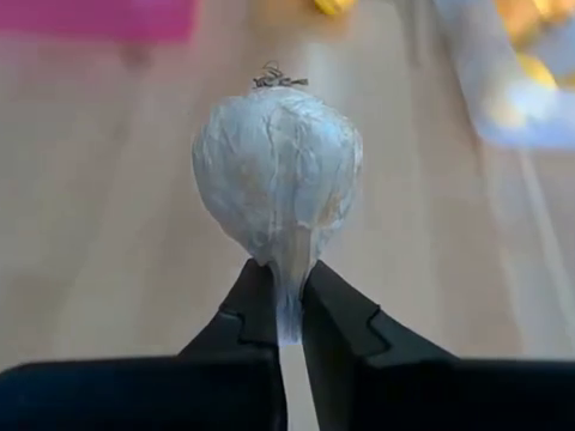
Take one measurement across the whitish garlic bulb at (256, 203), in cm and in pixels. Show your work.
Physical size ≈ 3.3 cm
Edges: (197, 181), (331, 232)
Size in the image = √((331 − 197)² + (232 − 181)²) = 143 px
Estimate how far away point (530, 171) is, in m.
0.309
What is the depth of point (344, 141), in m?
0.083
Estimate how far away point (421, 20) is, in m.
0.403
